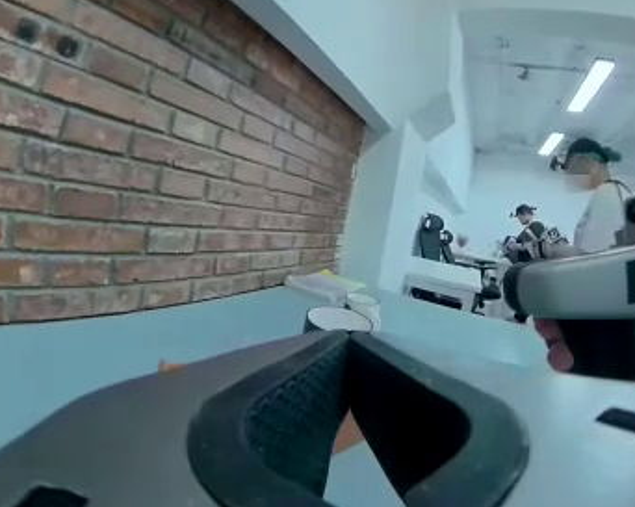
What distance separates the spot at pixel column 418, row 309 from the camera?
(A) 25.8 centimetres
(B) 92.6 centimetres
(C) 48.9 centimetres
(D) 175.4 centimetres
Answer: B
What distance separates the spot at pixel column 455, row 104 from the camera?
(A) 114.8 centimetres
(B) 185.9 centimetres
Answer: A
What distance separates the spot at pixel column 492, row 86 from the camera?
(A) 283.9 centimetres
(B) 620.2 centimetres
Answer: A
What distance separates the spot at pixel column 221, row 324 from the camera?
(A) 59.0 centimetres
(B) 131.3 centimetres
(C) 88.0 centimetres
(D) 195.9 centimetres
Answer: A
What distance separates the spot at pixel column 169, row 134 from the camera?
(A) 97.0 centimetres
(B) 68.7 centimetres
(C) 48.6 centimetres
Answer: C
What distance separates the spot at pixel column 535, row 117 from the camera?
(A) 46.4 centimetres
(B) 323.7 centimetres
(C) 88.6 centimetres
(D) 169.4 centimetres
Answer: B
